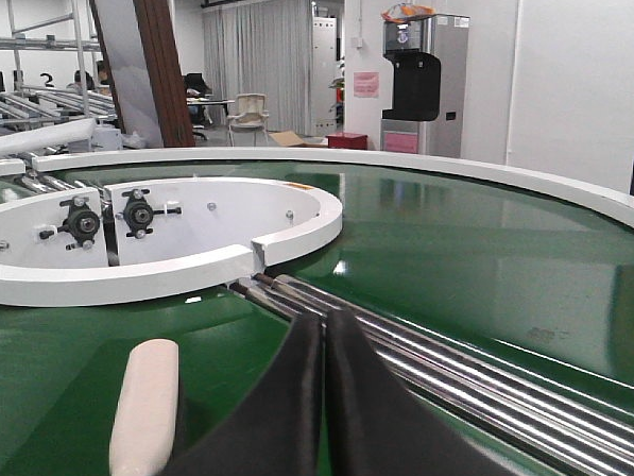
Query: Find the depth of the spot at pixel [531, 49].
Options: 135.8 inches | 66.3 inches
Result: 135.8 inches
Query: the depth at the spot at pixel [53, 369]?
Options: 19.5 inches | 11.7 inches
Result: 19.5 inches
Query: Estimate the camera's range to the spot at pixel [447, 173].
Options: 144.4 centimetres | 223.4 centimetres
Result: 144.4 centimetres
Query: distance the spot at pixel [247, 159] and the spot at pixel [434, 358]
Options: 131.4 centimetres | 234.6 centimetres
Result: 131.4 centimetres
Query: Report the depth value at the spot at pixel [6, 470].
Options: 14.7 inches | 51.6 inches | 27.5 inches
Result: 14.7 inches
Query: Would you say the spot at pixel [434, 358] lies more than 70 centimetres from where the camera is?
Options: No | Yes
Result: No
